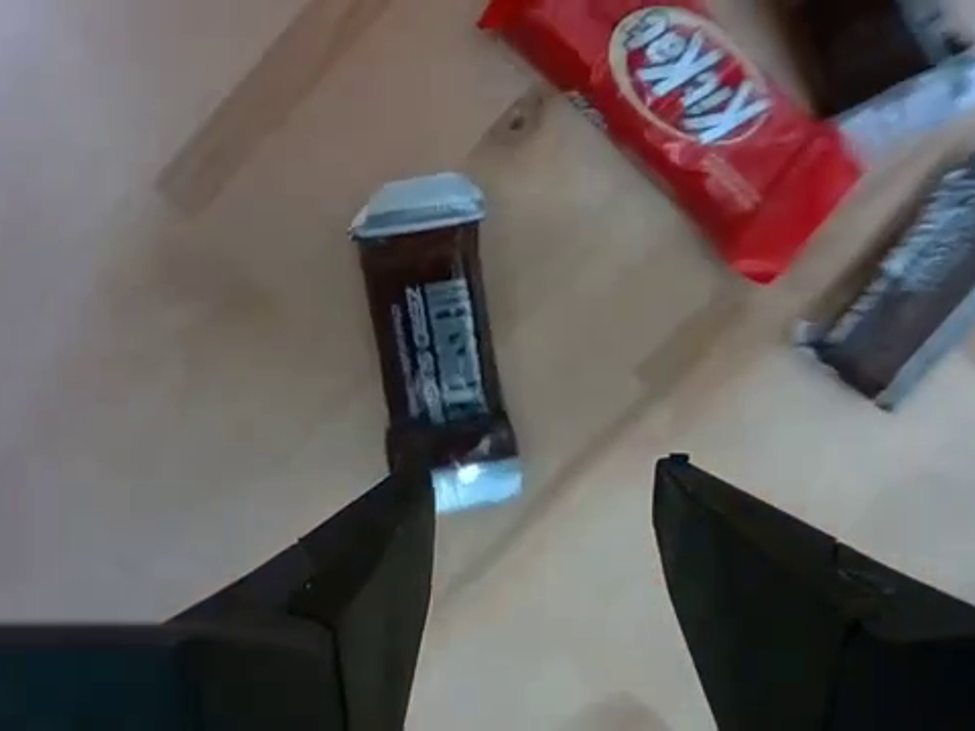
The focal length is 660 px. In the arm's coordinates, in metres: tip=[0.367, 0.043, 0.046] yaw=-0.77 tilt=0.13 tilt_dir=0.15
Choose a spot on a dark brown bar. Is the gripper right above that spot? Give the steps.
Dark brown bar: pixel (437, 366)
Spot straight below the gripper: (512, 395)
Error right in the picture ≈ -0.018 m
Error up in the picture ≈ 0.009 m
Picture right, in the arm's axes = (cos(yaw), sin(yaw)) = (cos(-0.77), sin(-0.77)) = (0.718, -0.696)
Picture up, in the arm's axes = (-sin(yaw), cos(yaw)) = (0.696, 0.718)
Move = error right × picture right + error up × picture up = -0.018 × (0.718, -0.696) + 0.009 × (0.696, 0.718) = (-0.007, 0.019) m
Target = tip + move = (0.367, 0.043) + (-0.007, 0.019) = (0.360, 0.062) m
Distance to move = √((-0.007)² + 0.019²) = 0.02025 m
Lined up (within 0.02 m)? 0.02025 ≥ 0.02, so no
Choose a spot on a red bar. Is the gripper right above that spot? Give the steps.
Red bar: pixel (705, 112)
Spot straight below the gripper: (512, 395)
Error right in the picture ≈ 0.039 m
Error up in the picture ≈ 0.064 m
Picture right, in the arm's axes = (cos(yaw), sin(yaw)) = (cos(-0.77), sin(-0.77)) = (0.718, -0.696)
Picture up, in the arm's axes = (-sin(yaw), cos(yaw)) = (0.696, 0.718)
Move = error right × picture right + error up × picture up = 0.039 × (0.718, -0.696) + 0.064 × (0.696, 0.718) = (0.073, 0.019) m
Target = tip + move = (0.367, 0.043) + (0.073, 0.019) = (0.440, 0.062) m
Distance to move = √(0.073² + 0.019²) = 0.075 m
Lined up (within 0.02 m)? 0.075 ≥ 0.02, so no
